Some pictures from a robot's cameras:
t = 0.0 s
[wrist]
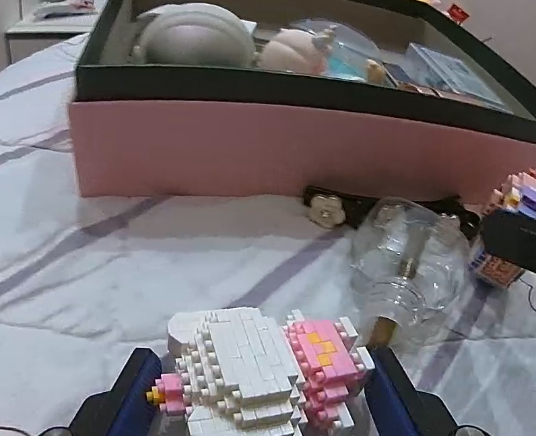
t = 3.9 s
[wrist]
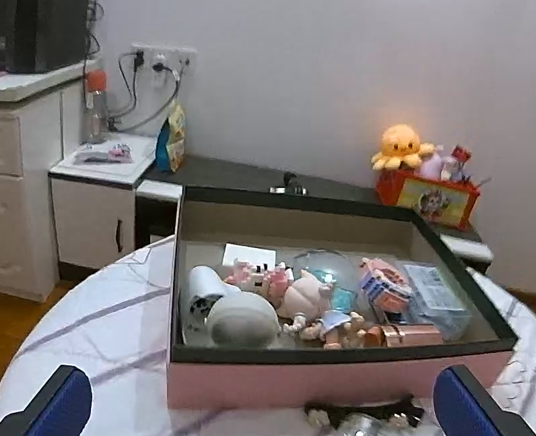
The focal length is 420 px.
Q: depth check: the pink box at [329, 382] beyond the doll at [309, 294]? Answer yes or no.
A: no
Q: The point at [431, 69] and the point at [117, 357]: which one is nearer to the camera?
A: the point at [117, 357]
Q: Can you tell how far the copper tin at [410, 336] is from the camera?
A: approximately 295 mm
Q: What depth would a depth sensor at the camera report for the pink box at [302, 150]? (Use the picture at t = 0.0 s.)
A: approximately 171 mm
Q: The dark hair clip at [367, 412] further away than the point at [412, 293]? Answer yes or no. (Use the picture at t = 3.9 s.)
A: no
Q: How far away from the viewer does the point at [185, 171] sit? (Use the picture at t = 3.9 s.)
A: approximately 1411 mm
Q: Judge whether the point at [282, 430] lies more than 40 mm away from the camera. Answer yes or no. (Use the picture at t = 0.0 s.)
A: yes
